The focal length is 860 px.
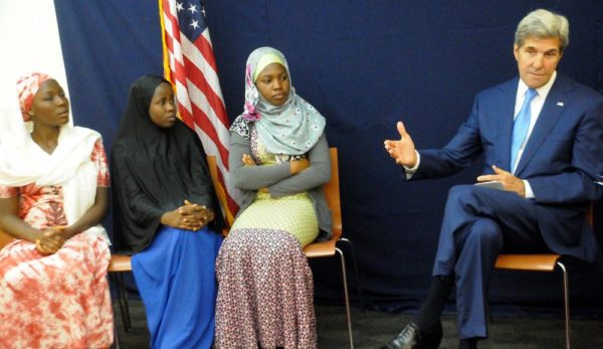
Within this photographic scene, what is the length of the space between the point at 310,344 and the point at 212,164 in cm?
110

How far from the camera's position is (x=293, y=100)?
14.0ft

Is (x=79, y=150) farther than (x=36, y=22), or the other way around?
(x=36, y=22)

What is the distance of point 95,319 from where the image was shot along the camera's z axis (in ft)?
12.6

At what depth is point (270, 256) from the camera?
379 cm

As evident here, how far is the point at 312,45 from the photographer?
15.2ft

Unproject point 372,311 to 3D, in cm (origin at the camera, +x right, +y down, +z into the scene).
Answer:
(39, 75, 466)

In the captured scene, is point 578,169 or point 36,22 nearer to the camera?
point 578,169

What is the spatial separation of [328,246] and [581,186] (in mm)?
1135

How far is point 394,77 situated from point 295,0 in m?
0.68

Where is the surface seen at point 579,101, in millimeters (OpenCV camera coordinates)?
(1167, -308, 3594)

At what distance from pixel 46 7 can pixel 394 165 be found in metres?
2.29

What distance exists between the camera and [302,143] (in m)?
4.14

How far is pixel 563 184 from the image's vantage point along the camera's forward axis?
138 inches

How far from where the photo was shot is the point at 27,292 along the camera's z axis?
3.72 m

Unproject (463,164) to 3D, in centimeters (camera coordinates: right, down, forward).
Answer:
(74, -5, 391)

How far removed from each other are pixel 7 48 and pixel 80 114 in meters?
0.71

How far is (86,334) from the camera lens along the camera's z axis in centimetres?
383

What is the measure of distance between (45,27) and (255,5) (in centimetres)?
137

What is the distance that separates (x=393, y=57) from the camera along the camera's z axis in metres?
4.50
